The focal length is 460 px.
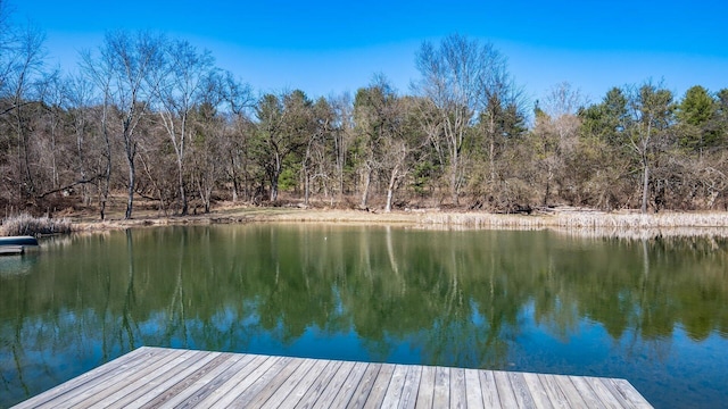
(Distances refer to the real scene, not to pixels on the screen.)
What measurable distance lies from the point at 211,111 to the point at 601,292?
32110 millimetres

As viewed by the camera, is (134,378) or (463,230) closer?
(134,378)

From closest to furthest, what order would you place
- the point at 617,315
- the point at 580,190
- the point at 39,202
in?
the point at 617,315, the point at 39,202, the point at 580,190

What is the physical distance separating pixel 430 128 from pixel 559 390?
105ft

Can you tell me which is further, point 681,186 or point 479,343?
point 681,186

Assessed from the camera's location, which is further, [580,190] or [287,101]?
[287,101]

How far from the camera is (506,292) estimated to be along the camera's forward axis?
11617mm

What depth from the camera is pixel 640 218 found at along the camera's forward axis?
78.3 feet

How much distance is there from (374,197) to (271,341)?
96.7ft

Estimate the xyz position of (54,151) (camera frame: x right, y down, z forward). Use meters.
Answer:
(-20.78, -3.55, 30.78)

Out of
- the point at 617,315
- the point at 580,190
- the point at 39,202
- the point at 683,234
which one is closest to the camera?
the point at 617,315

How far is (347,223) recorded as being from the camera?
27938mm

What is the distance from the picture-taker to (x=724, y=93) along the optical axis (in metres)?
38.2

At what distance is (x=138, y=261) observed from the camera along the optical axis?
50.6ft

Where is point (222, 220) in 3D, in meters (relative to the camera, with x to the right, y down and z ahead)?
(-8.73, 1.02, 28.30)

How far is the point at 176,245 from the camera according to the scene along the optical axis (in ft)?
62.4

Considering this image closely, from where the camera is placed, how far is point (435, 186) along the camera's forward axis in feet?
119

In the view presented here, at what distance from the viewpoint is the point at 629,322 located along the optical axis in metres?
9.09

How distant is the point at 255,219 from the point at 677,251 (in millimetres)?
22049

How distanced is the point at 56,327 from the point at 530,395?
858 cm

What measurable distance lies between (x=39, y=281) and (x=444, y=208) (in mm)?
24477

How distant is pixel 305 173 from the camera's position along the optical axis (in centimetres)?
3784

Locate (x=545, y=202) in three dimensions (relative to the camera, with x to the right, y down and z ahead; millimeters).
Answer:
(12500, -118, 31641)
